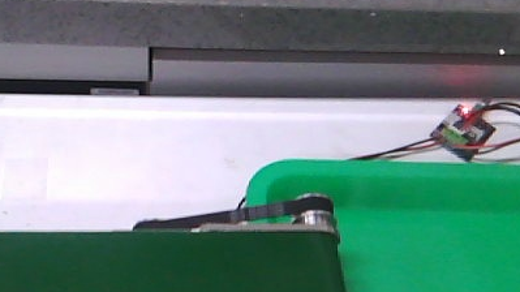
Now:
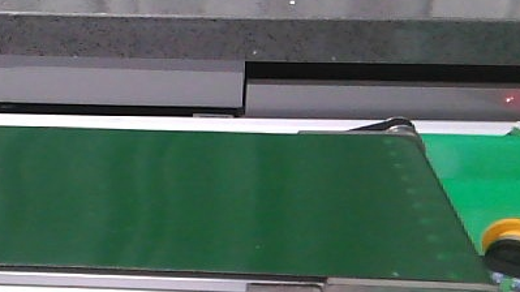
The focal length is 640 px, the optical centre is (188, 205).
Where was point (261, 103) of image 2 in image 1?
[171, 78]
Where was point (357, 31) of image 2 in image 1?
[281, 19]
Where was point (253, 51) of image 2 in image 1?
[157, 37]
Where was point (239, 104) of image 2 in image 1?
[145, 79]
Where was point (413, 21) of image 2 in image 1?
[347, 9]
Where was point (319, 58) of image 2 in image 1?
[236, 44]
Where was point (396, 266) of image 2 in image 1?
out of view
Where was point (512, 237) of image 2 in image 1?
out of view
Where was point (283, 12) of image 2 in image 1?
out of view
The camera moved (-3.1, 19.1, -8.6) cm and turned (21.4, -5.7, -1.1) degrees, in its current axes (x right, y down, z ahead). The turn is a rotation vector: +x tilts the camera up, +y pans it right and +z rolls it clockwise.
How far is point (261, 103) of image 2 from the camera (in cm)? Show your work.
Same point in image 1: (171, 78)
Lens distortion: small
Without the rotation = (171, 78) rotated by (-21.4, 5.7, 1.1) degrees = (236, 320)
Parallax in y = 320 - 103 = 217 px
Pixels from centre = 320 - 205 = 115 px
Depth = (focal length · move down - pixels from centre · move ahead) / parallax = (640 · 19.1 - 115 · (-8.6)) / 217 = (12224 - (-989)) / 217 = 13213 / 217 = 60.9 cm
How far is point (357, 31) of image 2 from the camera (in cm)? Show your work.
Same point in image 1: (281, 19)
Lens distortion: small
Without the rotation = (281, 19) rotated by (-21.4, 5.7, 1.1) degrees = (345, 265)
Parallax in y = 265 - 31 = 234 px
Pixels from centre = 265 - 205 = 60 px
Depth = (focal length · move down - pixels from centre · move ahead) / parallax = (640 · 19.1 - 60 · (-8.6)) / 234 = (12224 - (-516)) / 234 = 12740 / 234 = 54.4 cm
